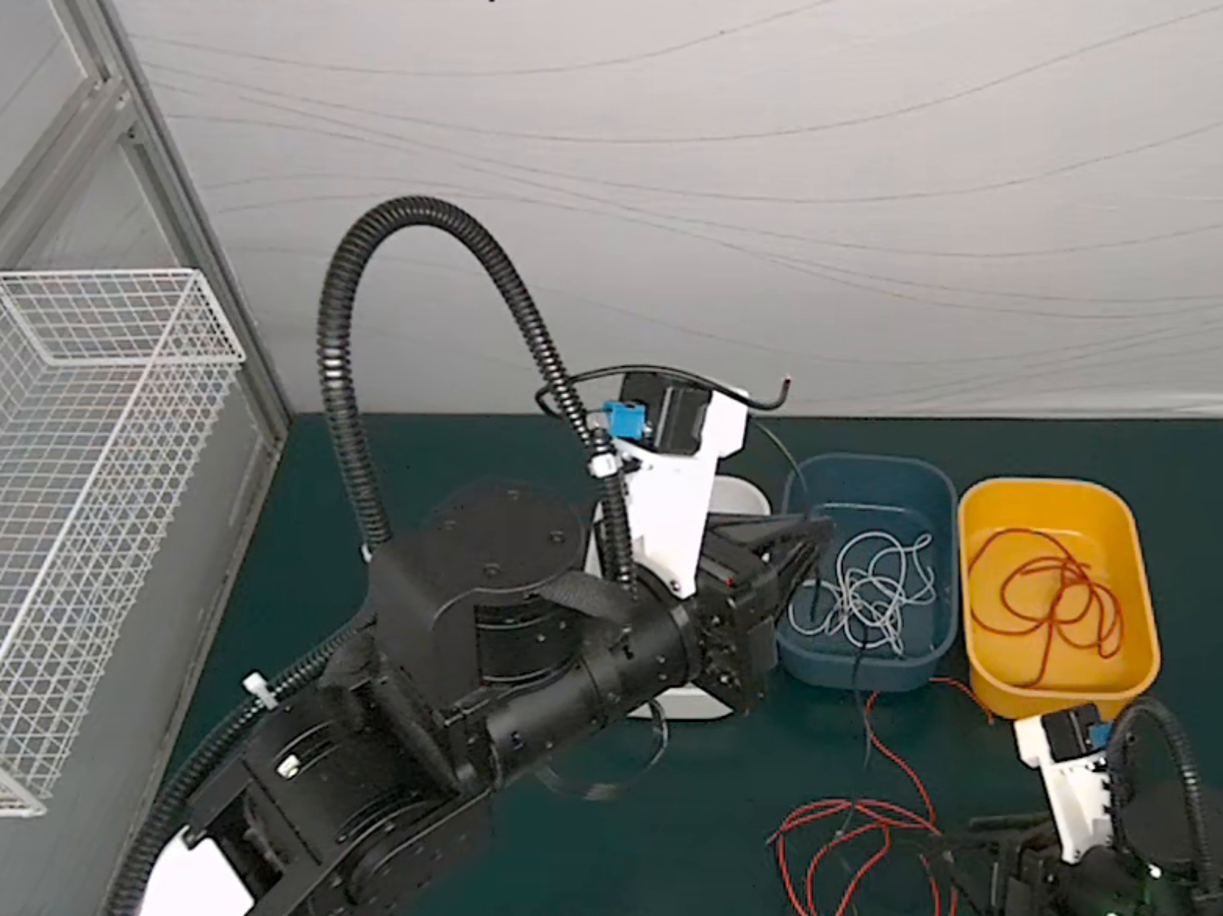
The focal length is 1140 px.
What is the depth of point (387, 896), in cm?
39.4
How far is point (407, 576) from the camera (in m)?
0.391
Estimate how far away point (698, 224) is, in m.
1.084
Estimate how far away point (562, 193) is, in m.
1.051
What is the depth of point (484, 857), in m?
0.418
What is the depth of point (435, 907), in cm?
41.3
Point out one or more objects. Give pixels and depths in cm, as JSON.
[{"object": "red cable in yellow bin", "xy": [1022, 579], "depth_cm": 109.7}]
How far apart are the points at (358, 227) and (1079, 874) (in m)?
0.546
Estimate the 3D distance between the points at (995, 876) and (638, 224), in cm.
67.5
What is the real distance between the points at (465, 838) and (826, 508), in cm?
73.6
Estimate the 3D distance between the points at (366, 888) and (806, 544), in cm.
25.8
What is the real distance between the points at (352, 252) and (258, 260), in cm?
83.5
